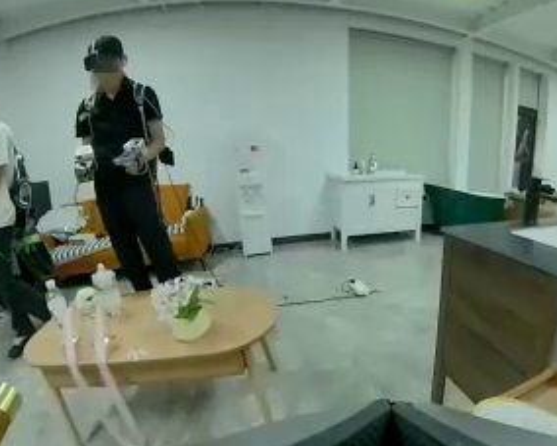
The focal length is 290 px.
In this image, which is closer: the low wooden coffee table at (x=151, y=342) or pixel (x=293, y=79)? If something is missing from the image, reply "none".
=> the low wooden coffee table at (x=151, y=342)
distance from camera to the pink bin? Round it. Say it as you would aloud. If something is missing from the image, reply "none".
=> none
